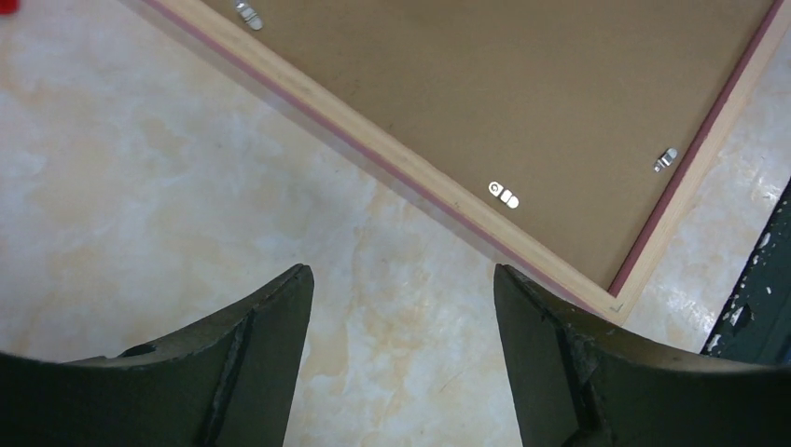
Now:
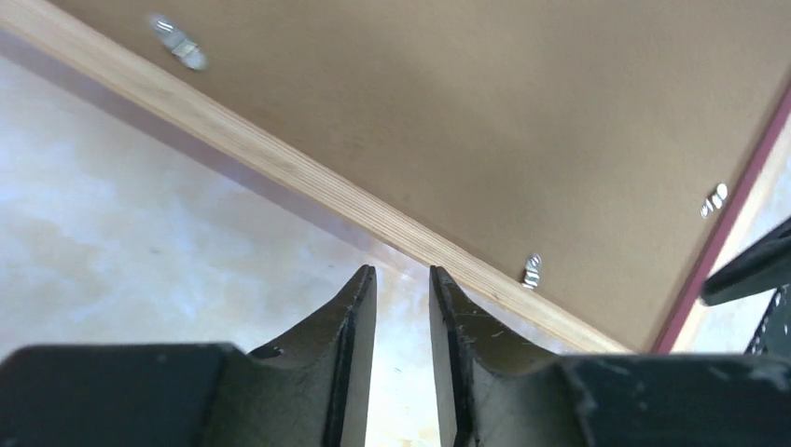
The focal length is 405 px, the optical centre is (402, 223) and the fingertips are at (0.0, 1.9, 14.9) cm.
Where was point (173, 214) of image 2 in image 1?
[233, 122]
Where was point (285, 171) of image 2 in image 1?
[305, 93]
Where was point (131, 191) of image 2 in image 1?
[209, 104]
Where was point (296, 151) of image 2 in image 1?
[313, 81]
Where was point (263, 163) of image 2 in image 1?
[291, 86]
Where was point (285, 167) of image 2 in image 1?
[305, 90]
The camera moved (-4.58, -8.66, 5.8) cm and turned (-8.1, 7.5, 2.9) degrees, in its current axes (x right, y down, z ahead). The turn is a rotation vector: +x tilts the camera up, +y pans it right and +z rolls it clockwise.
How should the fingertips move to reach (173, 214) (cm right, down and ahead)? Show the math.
In image 1: (233, 122)
Lens distortion: small
Corrected for the turn = (233, 122) rotated by (8.1, -7.5, -2.9) degrees = (149, 60)
Disparity in y = 60 − 214 = -154 px
Pixels from centre = 60 − 223 = -163 px
Depth = (focal length × move down − pixels from centre × move ahead) ÷ disparity = (405 × (-8.66) − (-163) × 5.8) ÷ (-154) = (-3507.3 − (-945.4)) ÷ (-154) = -2561.9 ÷ (-154) = 16.6 cm
Right of the camera = (x − centre x) × depth ÷ focal length = (173 − 402) × 16.6 ÷ 405 = -9.4 cm
Down from the camera = (y − centre y) × depth ÷ focal length = (214 − 223) × 16.6 ÷ 405 = -0.4 cm
From the fingertips = (right, down, depth) − fingertips = (-9.4, -0.4, 16.6) − (0.0, 1.9, 14.9) = (-9.4, -2.3, 1.7) cm
Between the fingers? no
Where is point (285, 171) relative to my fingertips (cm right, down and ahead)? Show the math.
In image 1: (305, 93)
Lens distortion: small
Corrected for the turn = (305, 93) rotated by (8.1, -7.5, -2.9) degrees = (230, 26)
Disparity in y = 26 − 171 = -145 px
Pixels from centre = 26 − 223 = -197 px
Depth = (focal length × move down − pixels from centre × move ahead) ÷ disparity = (405 × (-8.66) − (-197) × 5.8) ÷ (-145) = (-3507.3 − (-1142.6)) ÷ (-145) = -2364.7 ÷ (-145) = 16.3 cm
Right of the camera = (x − centre x) × depth ÷ focal length = (285 − 402) × 16.3 ÷ 405 = -4.7 cm
Down from the camera = (y − centre y) × depth ÷ focal length = (171 − 223) × 16.3 ÷ 405 = -2.1 cm
From the fingertips = (right, down, depth) − fingertips = (-4.7, -2.1, 16.3) − (0.0, 1.9, 14.9) = (-4.7, -4.0, 1.4) cm
Between the fingers? no
